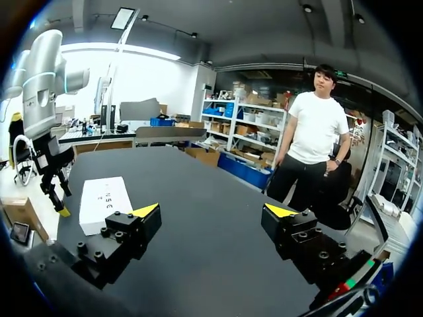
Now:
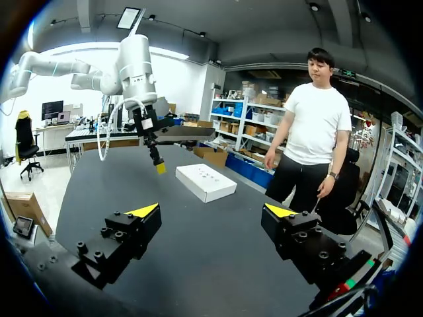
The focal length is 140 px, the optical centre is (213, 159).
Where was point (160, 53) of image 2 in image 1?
[151, 54]
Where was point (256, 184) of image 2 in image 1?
[249, 184]
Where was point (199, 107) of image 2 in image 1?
[190, 107]
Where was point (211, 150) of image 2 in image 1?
[202, 150]
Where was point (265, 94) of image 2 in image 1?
[256, 94]
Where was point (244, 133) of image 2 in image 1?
[235, 133]
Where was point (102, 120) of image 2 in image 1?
[94, 122]
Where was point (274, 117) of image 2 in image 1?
[265, 117]
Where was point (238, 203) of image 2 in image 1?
[235, 201]
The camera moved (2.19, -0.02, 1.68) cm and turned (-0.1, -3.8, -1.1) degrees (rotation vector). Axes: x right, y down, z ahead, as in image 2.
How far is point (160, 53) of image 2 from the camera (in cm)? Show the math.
Same point in image 1: (151, 54)
Lens distortion: too large to triangulate
Depth by eye ≈ 262.5 cm
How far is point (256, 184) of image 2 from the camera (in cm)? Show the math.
Same point in image 1: (249, 184)
Lens distortion: small
With the camera's turn undone = (249, 184) rotated by (0.1, 3.8, 1.1) degrees = (259, 185)
Parallax in x = 259 − 256 = 3 px, too small to triangulate
Depth by eye ≈ 233.1 cm
